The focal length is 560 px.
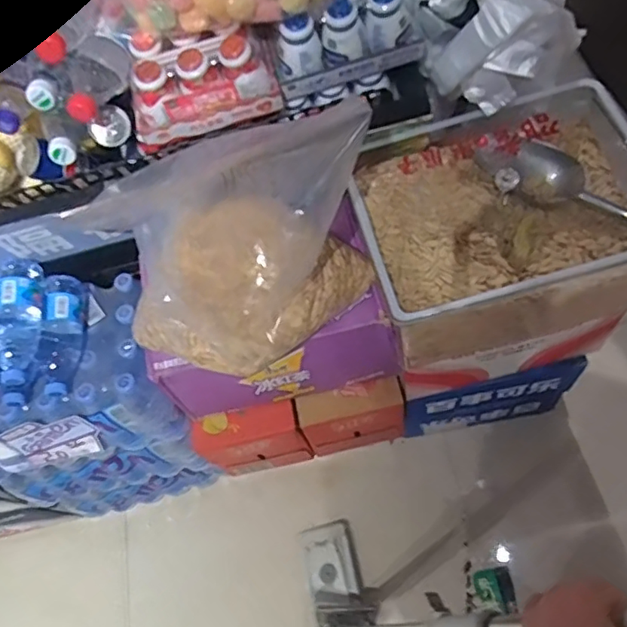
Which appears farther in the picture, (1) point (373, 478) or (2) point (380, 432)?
(1) point (373, 478)

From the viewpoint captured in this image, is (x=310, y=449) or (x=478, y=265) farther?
(x=310, y=449)

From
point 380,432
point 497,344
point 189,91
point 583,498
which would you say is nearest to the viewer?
point 189,91

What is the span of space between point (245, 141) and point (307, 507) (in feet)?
2.90

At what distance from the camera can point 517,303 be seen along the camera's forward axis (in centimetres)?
72.7

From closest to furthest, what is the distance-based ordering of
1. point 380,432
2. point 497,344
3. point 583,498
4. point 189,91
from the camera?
point 189,91 < point 497,344 < point 380,432 < point 583,498

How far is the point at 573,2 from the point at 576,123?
123.3 centimetres

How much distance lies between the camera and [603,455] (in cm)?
126.1

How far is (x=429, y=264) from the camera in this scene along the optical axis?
0.77 metres

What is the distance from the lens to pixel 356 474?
131.8 cm

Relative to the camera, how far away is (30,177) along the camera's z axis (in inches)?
29.94

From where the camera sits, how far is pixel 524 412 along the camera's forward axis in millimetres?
1311

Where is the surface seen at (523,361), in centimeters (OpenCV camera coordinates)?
(38.6, 8.8, 103.5)

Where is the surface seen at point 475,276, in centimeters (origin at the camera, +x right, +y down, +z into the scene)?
(21.6, -5.0, 75.3)

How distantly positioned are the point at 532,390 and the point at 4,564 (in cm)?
127.7

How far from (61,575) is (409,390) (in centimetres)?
94.1

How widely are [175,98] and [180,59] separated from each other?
4.6cm

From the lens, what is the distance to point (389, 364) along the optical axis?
958mm

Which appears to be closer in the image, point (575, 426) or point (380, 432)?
point (380, 432)

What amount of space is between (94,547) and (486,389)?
3.198 feet

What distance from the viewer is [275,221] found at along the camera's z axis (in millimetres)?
803

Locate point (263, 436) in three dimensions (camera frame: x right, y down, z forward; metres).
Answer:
(-0.091, 0.223, 1.021)

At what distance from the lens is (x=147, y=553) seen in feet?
4.36
